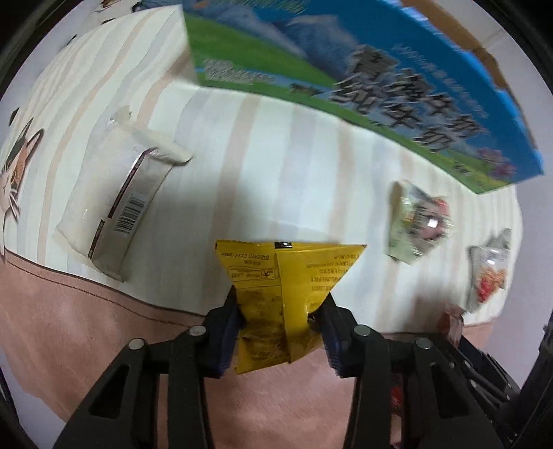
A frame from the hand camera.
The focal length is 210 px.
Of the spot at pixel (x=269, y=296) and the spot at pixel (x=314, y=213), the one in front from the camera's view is the spot at pixel (x=269, y=296).
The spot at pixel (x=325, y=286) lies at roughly 95 mm from the camera.
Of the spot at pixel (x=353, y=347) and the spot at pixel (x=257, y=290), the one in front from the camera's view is the spot at pixel (x=353, y=347).
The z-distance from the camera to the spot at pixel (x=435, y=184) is 163 mm.
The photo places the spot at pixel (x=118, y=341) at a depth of 125 mm.
